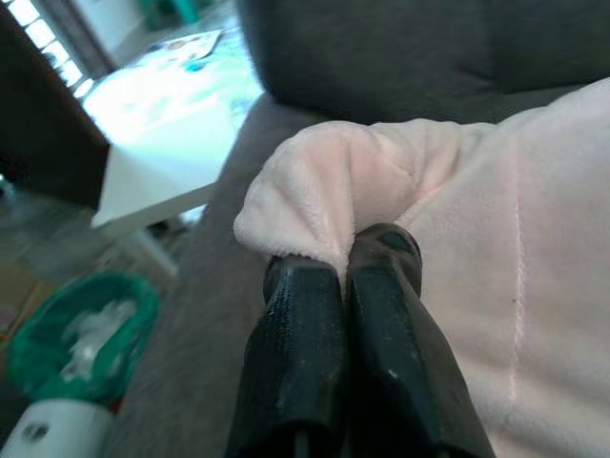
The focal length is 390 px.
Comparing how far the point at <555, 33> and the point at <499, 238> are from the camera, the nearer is the point at <499, 238>.
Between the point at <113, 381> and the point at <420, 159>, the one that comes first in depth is the point at <420, 159>.
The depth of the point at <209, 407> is 265 millimeters.
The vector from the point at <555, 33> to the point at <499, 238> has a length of 435 millimeters.
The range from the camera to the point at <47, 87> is 878 millimeters.
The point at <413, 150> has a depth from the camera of 113 millimeters.
